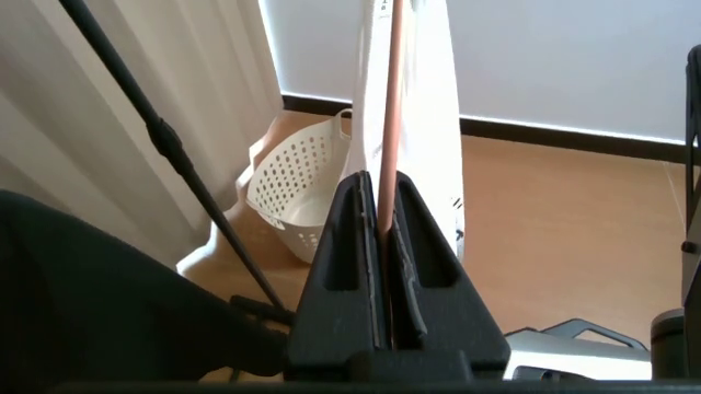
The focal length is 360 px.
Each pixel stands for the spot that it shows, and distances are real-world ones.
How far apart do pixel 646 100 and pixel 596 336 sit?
2.699 feet

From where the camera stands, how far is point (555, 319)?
3.282ft

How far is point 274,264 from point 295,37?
33.25 inches

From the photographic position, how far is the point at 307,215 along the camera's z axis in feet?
4.21

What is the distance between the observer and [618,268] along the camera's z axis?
1.06 meters

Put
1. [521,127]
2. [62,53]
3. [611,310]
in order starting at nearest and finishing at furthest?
[62,53]
[611,310]
[521,127]

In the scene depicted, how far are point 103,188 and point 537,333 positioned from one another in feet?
3.43

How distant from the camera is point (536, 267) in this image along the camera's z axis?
3.607ft

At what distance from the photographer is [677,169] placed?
1.25 metres

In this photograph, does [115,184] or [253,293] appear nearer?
[115,184]

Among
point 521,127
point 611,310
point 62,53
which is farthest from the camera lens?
point 521,127

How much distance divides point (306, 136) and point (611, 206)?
1.06 metres

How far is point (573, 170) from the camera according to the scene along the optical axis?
1304mm

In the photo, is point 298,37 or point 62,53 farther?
point 298,37

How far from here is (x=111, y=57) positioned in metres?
0.38

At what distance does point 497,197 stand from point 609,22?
2.002ft

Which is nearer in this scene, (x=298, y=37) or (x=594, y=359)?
(x=594, y=359)

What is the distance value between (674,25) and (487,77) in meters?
0.50

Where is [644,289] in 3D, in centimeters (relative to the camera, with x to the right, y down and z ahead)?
(85.4, 27.1, 101.6)

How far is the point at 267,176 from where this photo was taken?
1.12 meters

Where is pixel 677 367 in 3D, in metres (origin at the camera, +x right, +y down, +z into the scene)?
(0.267, 0.140, 0.287)

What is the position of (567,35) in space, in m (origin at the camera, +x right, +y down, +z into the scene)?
(0.667, -0.492, 1.075)

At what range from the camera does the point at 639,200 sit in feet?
3.91
